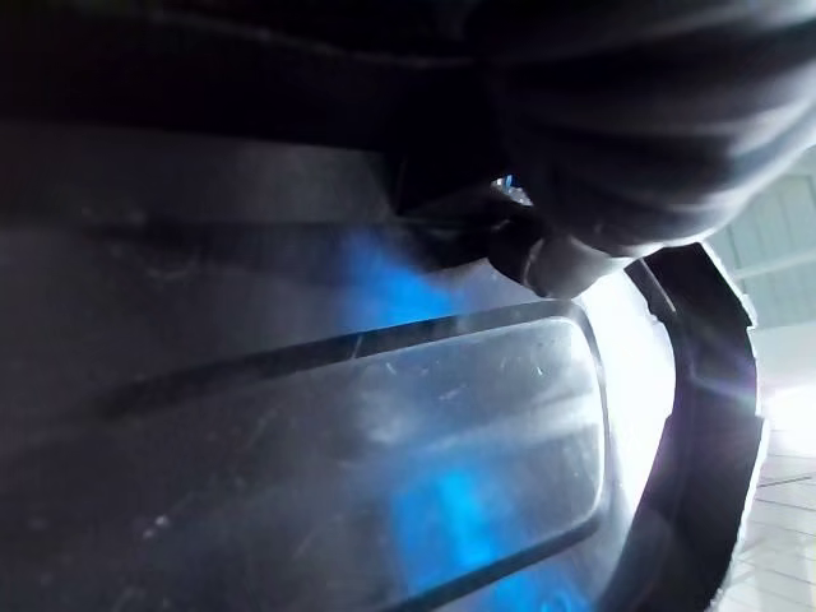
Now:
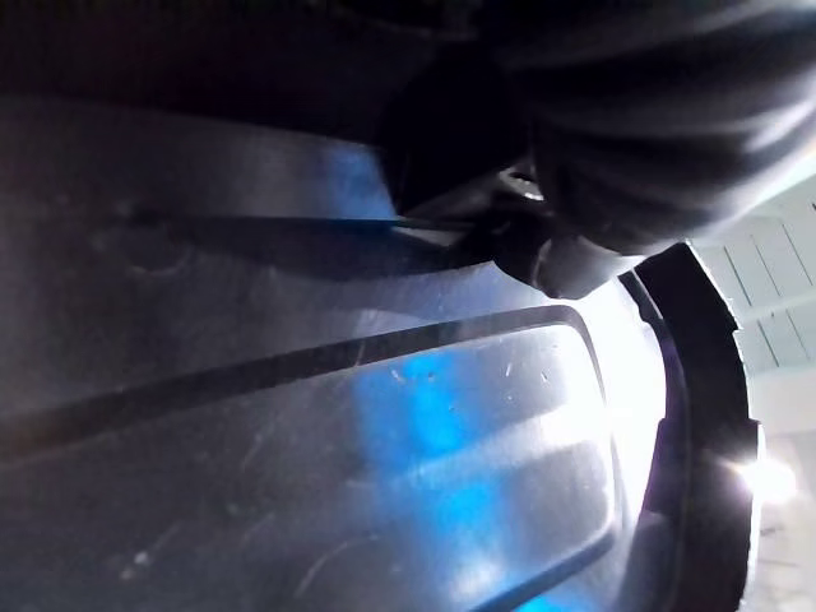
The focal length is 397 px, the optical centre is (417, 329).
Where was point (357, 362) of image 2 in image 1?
moved
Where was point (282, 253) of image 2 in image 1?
moved
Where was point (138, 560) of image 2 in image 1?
moved
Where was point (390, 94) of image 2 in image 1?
moved
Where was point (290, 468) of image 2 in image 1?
moved
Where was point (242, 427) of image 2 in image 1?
moved
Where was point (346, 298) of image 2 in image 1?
moved
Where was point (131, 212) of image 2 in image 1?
moved
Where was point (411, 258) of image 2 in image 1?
moved
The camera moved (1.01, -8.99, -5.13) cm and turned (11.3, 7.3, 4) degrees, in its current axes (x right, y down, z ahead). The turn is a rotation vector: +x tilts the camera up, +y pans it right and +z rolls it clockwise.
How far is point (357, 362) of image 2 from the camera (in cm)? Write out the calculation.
In image 1: it moved, so can't triangulate
Depth by eye ≈ 8.7 cm
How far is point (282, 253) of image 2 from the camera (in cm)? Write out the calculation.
In image 1: it moved, so can't triangulate
Depth by eye ≈ 8.5 cm
